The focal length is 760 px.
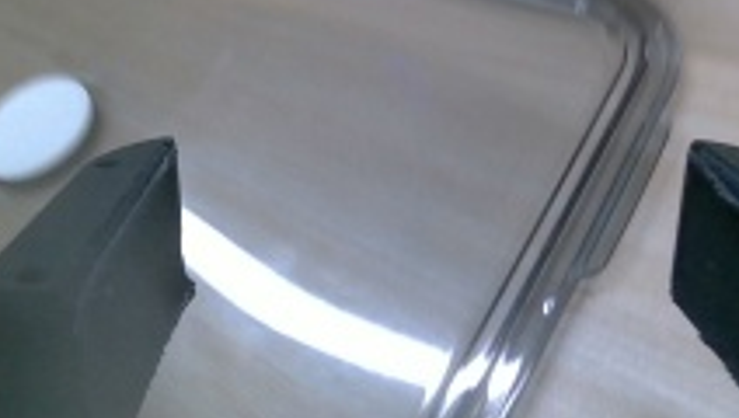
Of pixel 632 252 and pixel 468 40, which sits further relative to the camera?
pixel 468 40

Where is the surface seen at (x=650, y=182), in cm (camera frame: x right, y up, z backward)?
(5.9, 0.6, -16.1)

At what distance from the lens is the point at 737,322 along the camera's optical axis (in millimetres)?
89

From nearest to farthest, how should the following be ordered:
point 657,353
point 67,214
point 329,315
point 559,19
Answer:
point 67,214 < point 657,353 < point 329,315 < point 559,19

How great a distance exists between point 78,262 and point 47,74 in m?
0.18

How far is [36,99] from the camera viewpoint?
221mm

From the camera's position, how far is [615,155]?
0.17m

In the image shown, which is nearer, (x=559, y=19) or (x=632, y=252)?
(x=632, y=252)

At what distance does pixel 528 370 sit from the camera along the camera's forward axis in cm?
14.7

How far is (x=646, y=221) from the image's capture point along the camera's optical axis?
0.16m

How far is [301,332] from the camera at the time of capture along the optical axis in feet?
0.53

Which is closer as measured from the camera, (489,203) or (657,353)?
(657,353)

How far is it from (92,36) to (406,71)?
0.349ft

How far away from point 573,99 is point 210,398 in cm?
10.5

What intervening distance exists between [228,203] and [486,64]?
73 millimetres

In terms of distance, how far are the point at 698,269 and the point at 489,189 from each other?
77 millimetres

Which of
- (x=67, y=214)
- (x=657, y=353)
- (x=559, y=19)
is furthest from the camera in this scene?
(x=559, y=19)

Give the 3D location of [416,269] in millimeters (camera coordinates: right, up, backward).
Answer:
(10, -13, -164)

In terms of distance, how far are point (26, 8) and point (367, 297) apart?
0.17 metres

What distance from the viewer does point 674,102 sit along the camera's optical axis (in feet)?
0.56

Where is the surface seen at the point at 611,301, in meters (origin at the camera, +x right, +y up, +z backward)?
(0.047, -0.018, -0.150)

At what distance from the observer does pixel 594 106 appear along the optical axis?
17.5 cm

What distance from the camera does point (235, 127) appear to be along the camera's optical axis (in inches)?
7.83
